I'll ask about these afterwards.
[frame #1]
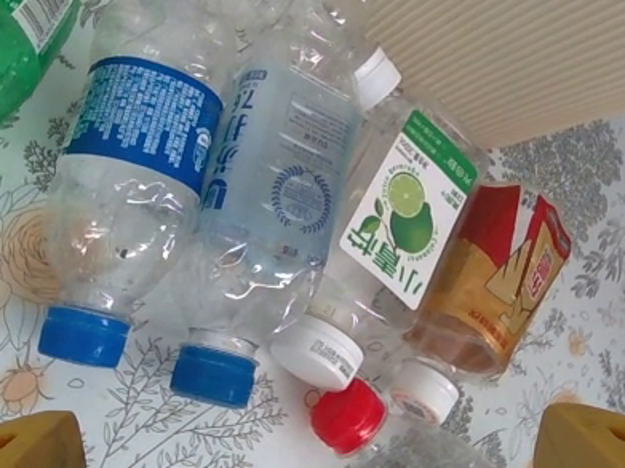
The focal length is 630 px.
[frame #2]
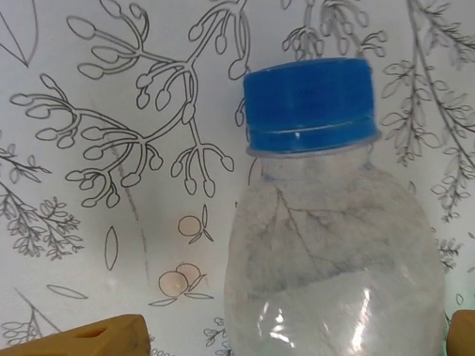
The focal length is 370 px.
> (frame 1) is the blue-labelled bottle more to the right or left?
left
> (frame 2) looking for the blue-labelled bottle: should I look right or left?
right
